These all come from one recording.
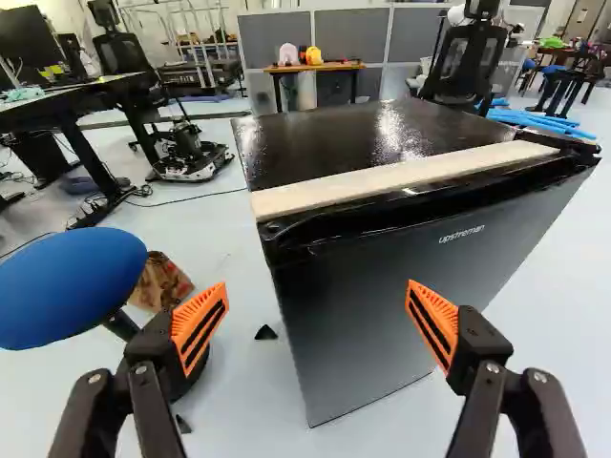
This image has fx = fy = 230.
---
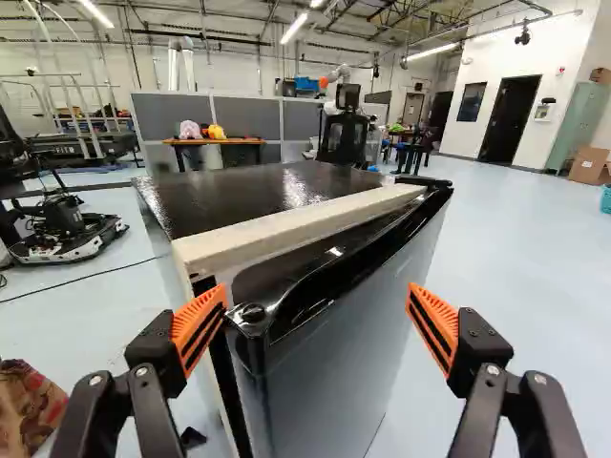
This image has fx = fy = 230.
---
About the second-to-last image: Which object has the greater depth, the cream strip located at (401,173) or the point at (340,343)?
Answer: The point at (340,343) lies farther out.
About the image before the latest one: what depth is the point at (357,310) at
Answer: Looks like 306 millimeters.
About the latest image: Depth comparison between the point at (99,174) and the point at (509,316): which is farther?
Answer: The point at (99,174) is deeper.
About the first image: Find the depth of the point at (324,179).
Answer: Estimated at 249 millimeters.
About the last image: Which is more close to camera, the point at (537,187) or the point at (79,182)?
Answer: The closer one is the point at (79,182).
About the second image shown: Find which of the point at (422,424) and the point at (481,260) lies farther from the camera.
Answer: The point at (481,260) lies farther out.
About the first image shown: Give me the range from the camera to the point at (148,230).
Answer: Roughly 1468 millimeters from the viewpoint.
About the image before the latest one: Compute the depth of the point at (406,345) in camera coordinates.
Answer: Around 474 millimeters.
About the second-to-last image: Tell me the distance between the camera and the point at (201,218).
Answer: It's 1538 millimeters away.
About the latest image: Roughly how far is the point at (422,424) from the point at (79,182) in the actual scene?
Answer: That's roughly 4908 millimeters.
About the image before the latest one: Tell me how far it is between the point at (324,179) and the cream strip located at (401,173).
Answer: 87 millimeters
